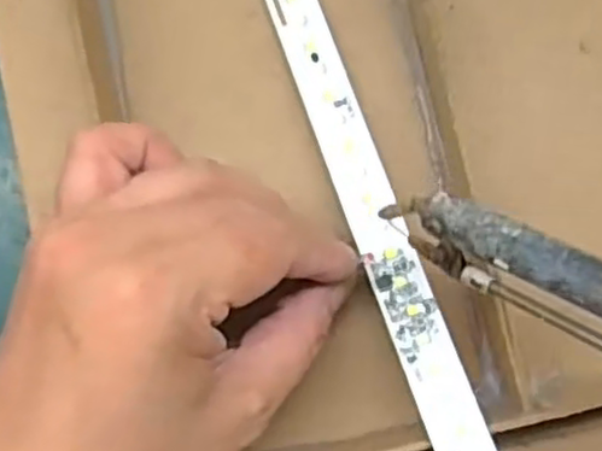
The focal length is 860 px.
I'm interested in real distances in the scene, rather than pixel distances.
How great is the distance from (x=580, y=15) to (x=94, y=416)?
0.22 m

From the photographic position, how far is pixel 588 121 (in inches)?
12.02

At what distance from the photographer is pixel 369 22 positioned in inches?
12.26

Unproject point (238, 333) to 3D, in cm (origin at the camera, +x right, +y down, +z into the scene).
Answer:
(-1.8, 3.1, 25.3)

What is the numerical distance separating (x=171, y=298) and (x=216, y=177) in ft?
0.20

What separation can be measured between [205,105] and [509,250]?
0.452 ft

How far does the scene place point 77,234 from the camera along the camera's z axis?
220mm

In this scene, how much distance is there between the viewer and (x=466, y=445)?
0.836 ft

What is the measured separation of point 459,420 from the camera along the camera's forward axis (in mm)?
257

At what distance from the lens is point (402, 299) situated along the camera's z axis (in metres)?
0.27

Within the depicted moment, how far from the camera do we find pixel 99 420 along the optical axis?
0.705ft

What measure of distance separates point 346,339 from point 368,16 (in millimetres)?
116

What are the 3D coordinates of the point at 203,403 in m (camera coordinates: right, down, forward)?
(-0.025, 0.047, 0.228)

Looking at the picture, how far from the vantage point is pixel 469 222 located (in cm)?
21.9

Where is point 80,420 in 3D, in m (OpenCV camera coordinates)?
(-0.053, 0.048, 0.216)

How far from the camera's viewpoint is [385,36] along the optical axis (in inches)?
12.22

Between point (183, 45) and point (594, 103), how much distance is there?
14.9 centimetres

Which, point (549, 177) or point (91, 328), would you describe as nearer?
point (91, 328)

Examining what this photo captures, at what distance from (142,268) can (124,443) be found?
4.4cm
